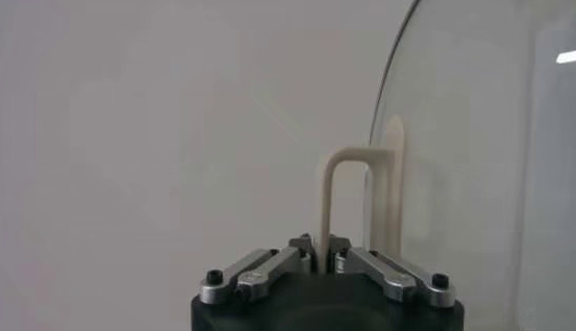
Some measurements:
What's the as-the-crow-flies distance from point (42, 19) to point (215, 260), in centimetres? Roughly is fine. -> around 52 centimetres
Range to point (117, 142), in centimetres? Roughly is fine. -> around 62 centimetres
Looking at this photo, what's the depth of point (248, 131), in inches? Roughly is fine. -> around 23 inches
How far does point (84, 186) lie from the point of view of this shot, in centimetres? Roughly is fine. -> around 63 centimetres
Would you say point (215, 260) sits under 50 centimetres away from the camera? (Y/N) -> N
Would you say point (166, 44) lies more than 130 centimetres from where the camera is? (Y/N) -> N
